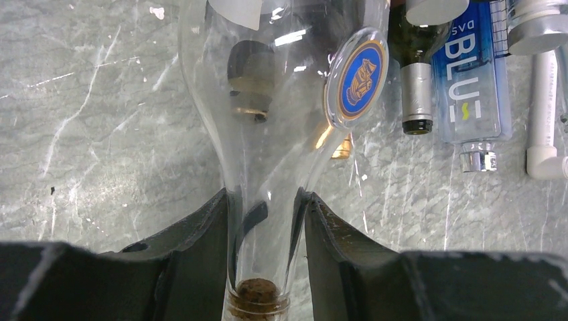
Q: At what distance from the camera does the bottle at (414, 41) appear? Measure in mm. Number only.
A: 285
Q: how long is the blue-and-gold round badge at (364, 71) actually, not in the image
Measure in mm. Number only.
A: 30
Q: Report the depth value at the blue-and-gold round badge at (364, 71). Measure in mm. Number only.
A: 106
